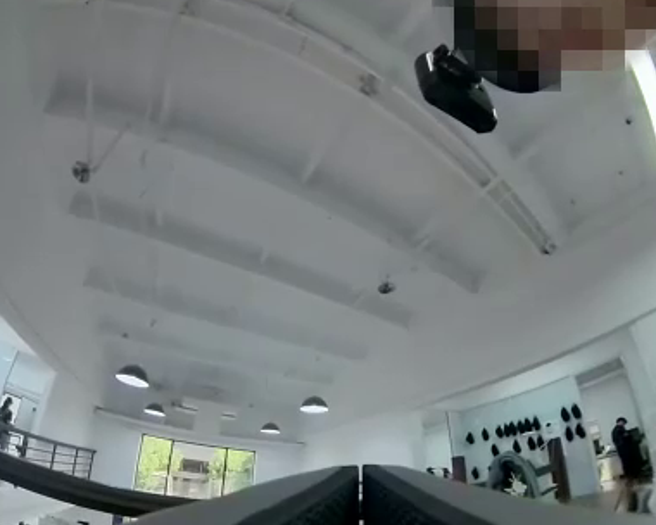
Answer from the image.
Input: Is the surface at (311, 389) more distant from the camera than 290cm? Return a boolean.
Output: True
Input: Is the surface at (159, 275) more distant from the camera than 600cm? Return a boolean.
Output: False
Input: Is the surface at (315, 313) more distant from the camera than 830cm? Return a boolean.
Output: False
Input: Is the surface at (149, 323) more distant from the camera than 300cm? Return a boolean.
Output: True
